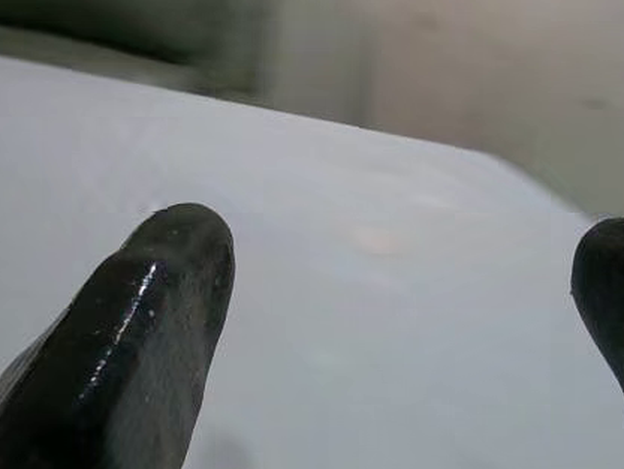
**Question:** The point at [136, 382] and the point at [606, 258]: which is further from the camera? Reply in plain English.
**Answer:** Between the point at [136, 382] and the point at [606, 258], the one lying at greater depth is the point at [606, 258].

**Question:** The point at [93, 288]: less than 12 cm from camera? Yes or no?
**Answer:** yes

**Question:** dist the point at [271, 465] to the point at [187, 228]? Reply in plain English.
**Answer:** Taking depth into account, the point at [271, 465] and the point at [187, 228] are 15.7 cm apart.

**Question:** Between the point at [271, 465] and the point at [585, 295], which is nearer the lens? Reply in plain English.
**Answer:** Between the point at [585, 295] and the point at [271, 465], the one closer to the camera is the point at [585, 295].

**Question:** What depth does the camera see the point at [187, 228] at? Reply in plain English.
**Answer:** The range from the camera to the point at [187, 228] is 9.2 cm.

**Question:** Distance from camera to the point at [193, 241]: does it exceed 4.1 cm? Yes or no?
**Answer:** yes

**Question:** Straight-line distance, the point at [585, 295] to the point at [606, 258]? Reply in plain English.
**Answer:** The point at [585, 295] and the point at [606, 258] sit about 0.9 cm from each other.

